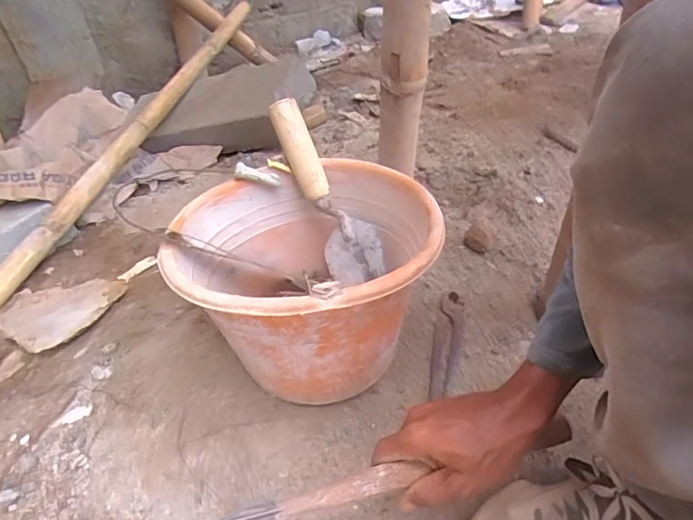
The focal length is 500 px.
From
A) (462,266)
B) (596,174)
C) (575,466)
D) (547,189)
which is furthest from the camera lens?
(547,189)

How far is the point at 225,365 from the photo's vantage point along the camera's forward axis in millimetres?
625

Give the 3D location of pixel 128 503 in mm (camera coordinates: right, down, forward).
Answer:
(-220, 245, 508)

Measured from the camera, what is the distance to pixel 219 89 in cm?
126.2

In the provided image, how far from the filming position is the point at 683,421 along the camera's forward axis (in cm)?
28.5

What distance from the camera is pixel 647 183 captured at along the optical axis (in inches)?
7.82

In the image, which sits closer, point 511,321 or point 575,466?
point 575,466

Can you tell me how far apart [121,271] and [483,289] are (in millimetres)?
674

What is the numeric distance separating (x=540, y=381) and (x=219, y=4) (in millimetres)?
1806

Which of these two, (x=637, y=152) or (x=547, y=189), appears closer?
(x=637, y=152)

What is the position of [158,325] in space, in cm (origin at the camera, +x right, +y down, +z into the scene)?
(-27.1, 9.4, 72.3)

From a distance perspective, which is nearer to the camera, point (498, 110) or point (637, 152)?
point (637, 152)

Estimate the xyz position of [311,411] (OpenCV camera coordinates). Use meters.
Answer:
(-0.040, 0.171, 0.569)

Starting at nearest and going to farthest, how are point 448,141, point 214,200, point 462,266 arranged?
point 214,200 → point 462,266 → point 448,141

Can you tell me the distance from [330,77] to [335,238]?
1.301 m

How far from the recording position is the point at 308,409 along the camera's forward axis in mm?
570

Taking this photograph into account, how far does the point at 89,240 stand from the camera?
3.670ft

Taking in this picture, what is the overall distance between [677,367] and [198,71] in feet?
4.684

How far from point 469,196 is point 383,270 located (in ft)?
1.345

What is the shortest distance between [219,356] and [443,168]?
601mm

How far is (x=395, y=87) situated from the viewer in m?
0.748

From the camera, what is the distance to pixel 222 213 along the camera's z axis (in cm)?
59.4

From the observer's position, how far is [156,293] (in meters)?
0.797
